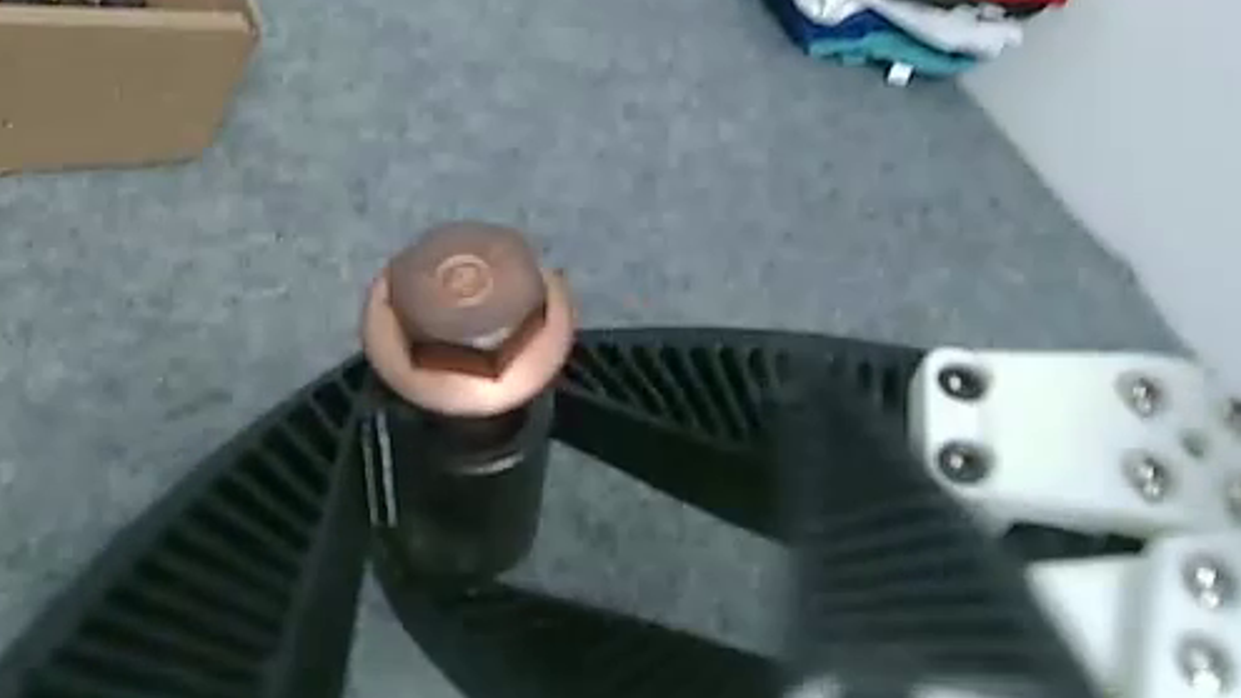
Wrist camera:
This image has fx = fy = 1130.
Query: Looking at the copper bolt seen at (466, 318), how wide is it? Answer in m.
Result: 0.020 meters or so.
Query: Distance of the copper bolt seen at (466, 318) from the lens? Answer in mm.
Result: Maybe 114 millimeters.
